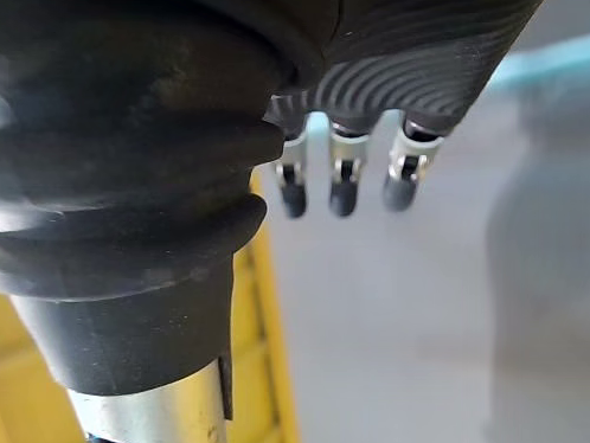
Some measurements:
Kindly provide the distance between the point at (158, 314) and the point at (256, 154). Measure in inches.
=> 1.4 inches
How far away does the point at (147, 161) sit from the point where this was shot? Measure in inches.
=> 2.0 inches
How far is the point at (122, 380) from the point at (277, 71)? Measure in inches.
=> 2.6 inches
Now find how far the point at (68, 384) is from the point at (147, 161). Measure in inches.
=> 2.1 inches
